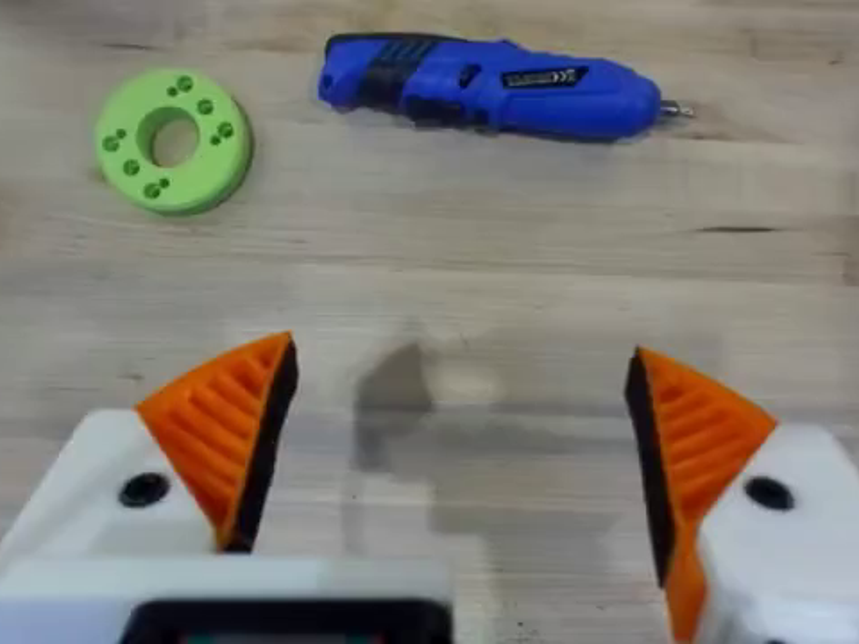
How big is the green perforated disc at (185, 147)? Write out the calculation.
Actual size ≈ 9.2 cm
Opposite edges: (105, 107), (242, 176)
Size in pixels = √((242 − 105)² + (176 − 107)²) = 153 px
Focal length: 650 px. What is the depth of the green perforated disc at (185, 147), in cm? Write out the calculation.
Distance from the camera = focal length × actual size / size in pixels = 650 × 9.2 / 153 = 39.1 cm
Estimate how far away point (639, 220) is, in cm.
42.0
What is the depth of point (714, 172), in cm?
42.4
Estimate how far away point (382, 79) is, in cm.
38.9
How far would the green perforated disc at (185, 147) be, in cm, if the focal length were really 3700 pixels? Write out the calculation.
Distance from the camera = focal length × actual size / size in pixels = 3700 × 9.2 / 153 = 222.5 cm
